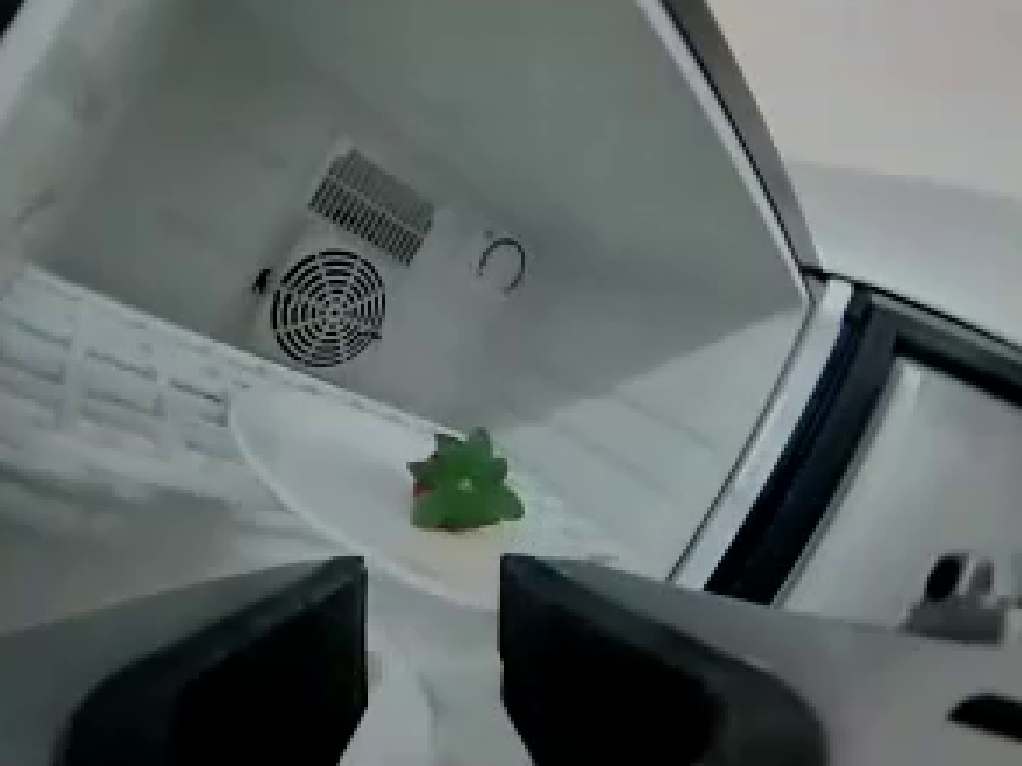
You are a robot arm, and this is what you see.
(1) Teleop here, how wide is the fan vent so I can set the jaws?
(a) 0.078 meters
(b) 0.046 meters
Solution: a
